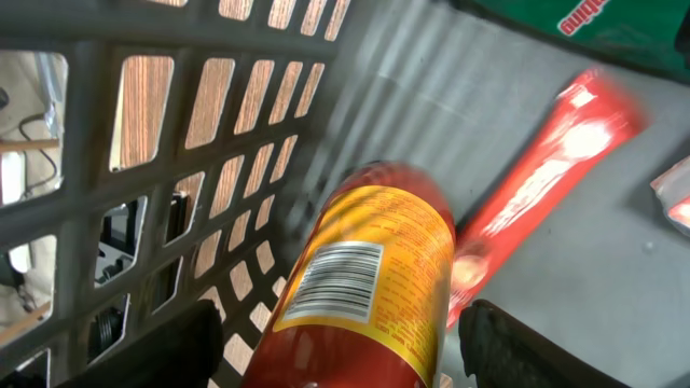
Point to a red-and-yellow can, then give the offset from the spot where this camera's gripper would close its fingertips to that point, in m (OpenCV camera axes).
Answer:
(367, 291), offset (0.006, -0.008, -0.004)

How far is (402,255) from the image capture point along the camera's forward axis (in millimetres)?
106

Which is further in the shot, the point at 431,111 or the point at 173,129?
the point at 431,111

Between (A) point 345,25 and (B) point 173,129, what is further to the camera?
(A) point 345,25

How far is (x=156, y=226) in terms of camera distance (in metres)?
0.098

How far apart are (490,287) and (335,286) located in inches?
5.24

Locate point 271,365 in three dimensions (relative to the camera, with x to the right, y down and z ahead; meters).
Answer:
(-0.017, 0.039, 0.080)

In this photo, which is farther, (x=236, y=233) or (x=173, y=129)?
(x=236, y=233)

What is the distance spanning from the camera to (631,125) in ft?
0.474

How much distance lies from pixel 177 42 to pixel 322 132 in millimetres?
112

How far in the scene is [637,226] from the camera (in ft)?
0.543

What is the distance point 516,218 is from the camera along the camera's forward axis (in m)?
0.165

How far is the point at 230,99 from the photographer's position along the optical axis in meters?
0.099

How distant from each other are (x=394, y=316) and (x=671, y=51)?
0.441ft

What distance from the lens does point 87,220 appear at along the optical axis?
2.86 inches

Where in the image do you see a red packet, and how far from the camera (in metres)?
[550, 171], 0.152 metres

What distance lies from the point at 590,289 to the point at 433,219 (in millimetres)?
116

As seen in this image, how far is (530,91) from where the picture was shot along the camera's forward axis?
155 mm

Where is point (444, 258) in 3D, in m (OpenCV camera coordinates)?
(0.034, 0.022, 0.122)
